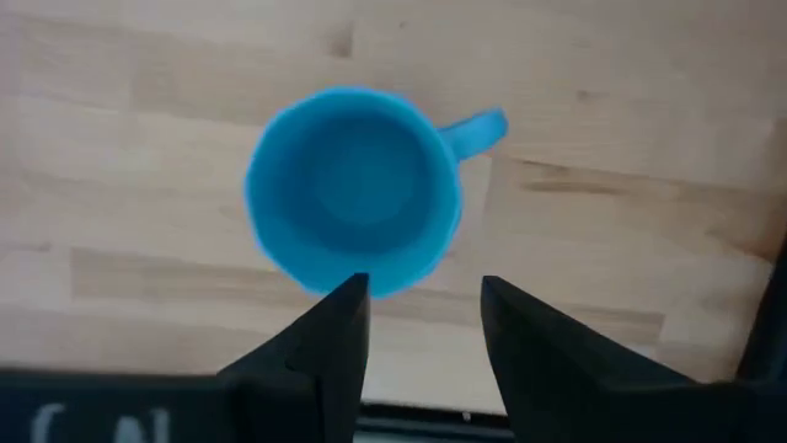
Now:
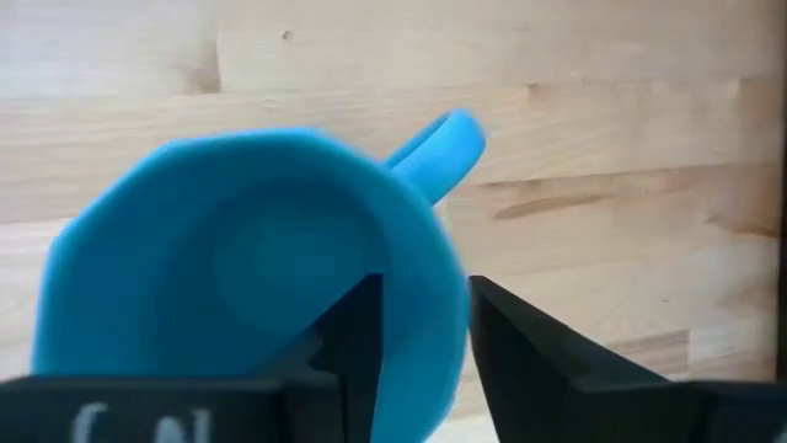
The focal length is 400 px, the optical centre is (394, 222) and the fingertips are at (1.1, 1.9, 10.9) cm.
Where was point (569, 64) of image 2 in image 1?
[615, 81]
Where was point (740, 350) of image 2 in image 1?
[711, 344]
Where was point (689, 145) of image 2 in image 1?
[705, 167]
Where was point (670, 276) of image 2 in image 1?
[661, 268]
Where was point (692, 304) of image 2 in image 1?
[675, 297]
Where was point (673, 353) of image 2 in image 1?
[646, 329]
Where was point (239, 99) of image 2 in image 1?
[363, 64]
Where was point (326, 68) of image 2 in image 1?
[425, 52]
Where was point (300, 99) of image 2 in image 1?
[404, 71]
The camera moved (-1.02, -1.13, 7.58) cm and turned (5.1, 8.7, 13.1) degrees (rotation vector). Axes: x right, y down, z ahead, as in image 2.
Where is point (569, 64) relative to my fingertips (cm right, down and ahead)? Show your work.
Same point in image 1: (615, 81)
Lens distortion: small
With the camera's turn undone = (615, 81) rotated by (-5.1, -8.7, -13.1) degrees = (507, 92)
Shift in x = 507 - 569 = -62 px
Pixels from centre = 507 - 394 = 113 px
Depth = (focal length * move right - pixels from centre * move ahead) / shift = (400 * (-1.02) - 113 * 7.58) / (-62) = (-408 - 856.54) / (-62) = -1264.54 / (-62) = 20.4 cm
Right of the camera = (x - centre x) * depth / focal length = (569 - 394) * 20.4 / 400 = 8.9 cm
Down from the camera = (y - centre y) * depth / focal length = (64 - 222) * 20.4 / 400 = -8.1 cm
From the fingertips = (right, down, depth) - fingertips = (8.9, -8.1, 20.4) - (1.1, 1.9, 10.9) = (7.8, -10.0, 9.5) cm
Would the fingertips close on that exact spot? no
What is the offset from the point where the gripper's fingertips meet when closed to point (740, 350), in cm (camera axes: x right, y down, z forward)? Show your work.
Same point in image 1: (711, 344)
Lens distortion: small
With the camera's turn undone = (711, 344) rotated by (-5.1, -8.7, -13.1) degrees = (649, 306)
Shift in x = 649 - 740 = -91 px
Pixels from centre = 649 - 394 = 255 px
Depth = (focal length * move right - pixels from centre * move ahead) / shift = (400 * (-1.02) - 255 * 7.58) / (-91) = (-408 - 1932.9) / (-91) = -2340.9 / (-91) = 25.7 cm
Right of the camera ~ 22.5 cm
Down from the camera ~ 8.3 cm
From the fingertips = (right, down, depth) - fingertips = (22.5, 8.3, 25.7) - (1.1, 1.9, 10.9) = (21.4, 6.4, 14.8) cm
Would the fingertips close on that exact spot? no
